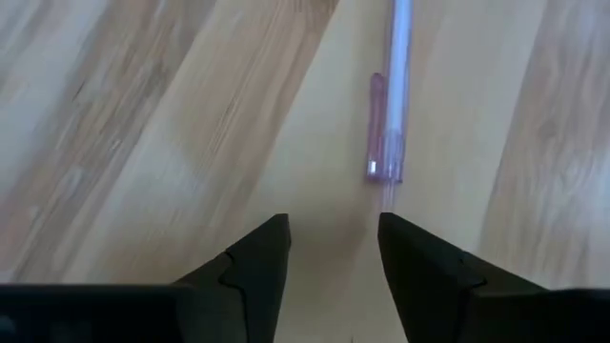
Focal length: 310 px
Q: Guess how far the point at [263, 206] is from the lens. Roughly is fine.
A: I'd say 111 mm.
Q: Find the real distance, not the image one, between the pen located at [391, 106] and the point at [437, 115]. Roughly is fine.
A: Best guess: 20 mm.
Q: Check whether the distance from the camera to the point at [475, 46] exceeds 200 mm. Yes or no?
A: no
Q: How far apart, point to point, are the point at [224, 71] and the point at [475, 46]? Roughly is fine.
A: Looks like 107 mm.
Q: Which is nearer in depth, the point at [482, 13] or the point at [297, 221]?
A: The point at [297, 221] is nearer.
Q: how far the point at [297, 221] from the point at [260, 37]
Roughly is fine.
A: I get 72 mm.
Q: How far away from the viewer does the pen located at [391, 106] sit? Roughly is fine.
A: Approximately 123 mm.
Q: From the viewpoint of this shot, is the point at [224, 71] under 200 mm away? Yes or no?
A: yes
